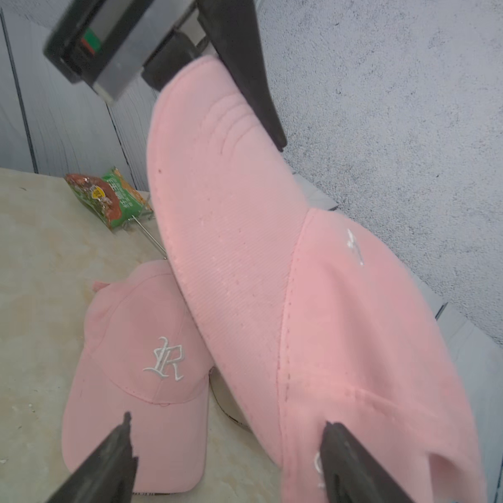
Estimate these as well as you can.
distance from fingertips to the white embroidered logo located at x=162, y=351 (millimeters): 224
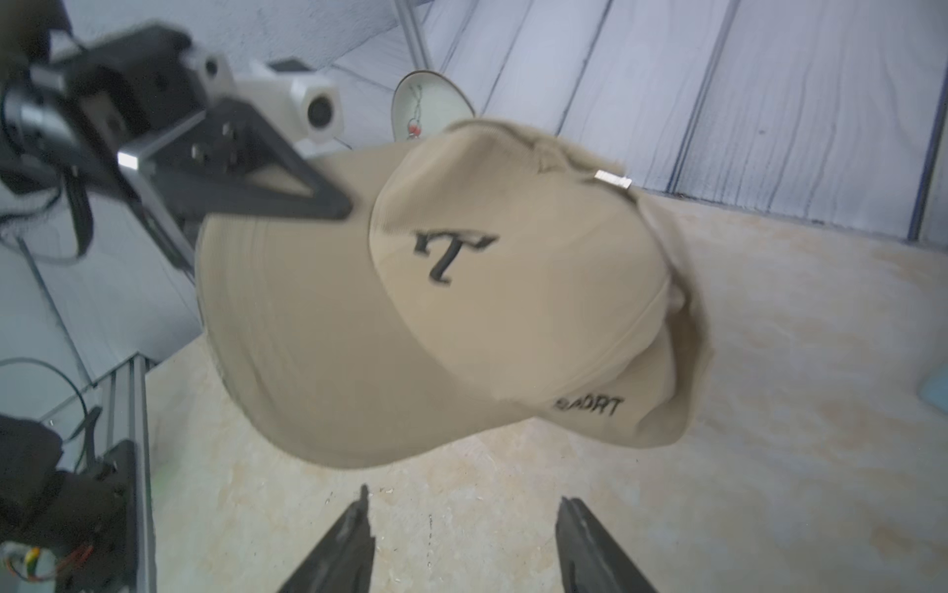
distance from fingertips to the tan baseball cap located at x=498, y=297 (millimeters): 84
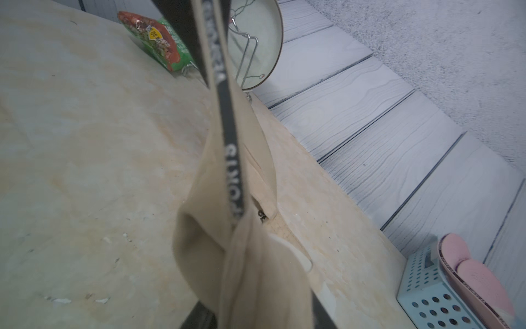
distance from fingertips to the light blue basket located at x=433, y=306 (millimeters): 348
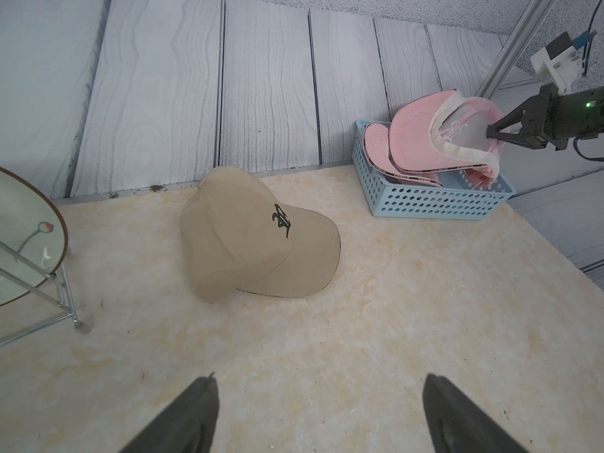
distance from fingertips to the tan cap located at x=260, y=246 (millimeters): 241
